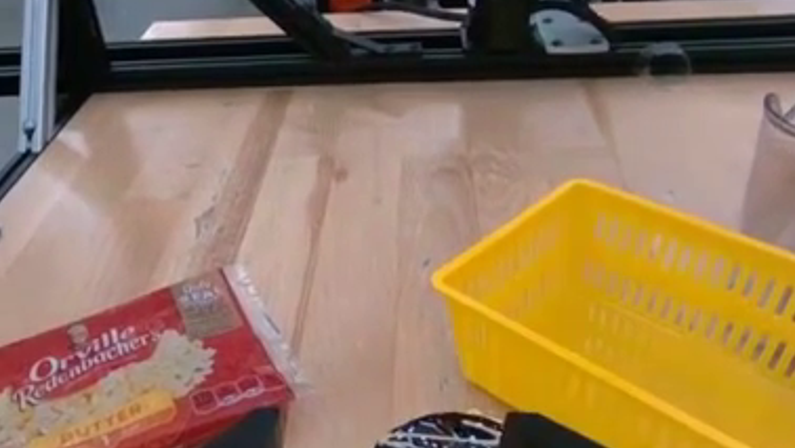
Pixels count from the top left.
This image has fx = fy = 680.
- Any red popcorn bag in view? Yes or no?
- Yes
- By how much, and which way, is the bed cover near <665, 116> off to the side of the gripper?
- I'd need a view that shows the bed cover, and this one doesn't.
